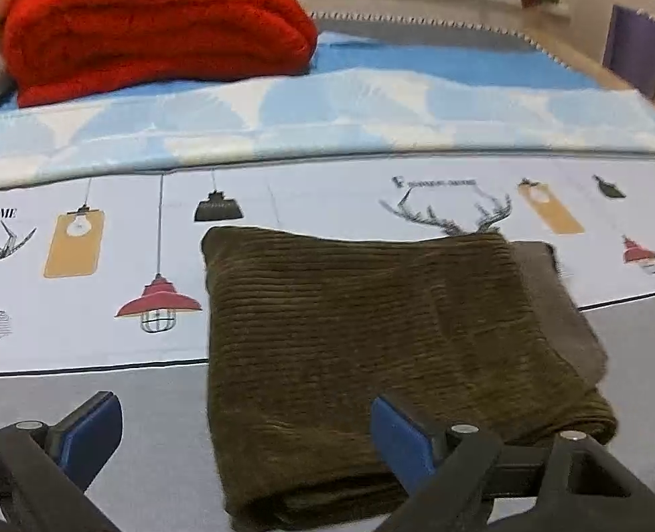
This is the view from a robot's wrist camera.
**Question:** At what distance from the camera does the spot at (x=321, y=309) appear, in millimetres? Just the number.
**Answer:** 399

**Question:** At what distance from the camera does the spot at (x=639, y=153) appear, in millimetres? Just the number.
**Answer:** 840

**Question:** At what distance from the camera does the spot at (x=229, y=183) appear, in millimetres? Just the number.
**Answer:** 615

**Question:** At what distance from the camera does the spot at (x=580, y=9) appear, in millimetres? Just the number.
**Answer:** 1327

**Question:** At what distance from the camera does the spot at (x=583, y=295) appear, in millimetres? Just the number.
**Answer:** 516

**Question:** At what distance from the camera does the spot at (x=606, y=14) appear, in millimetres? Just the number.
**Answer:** 1292

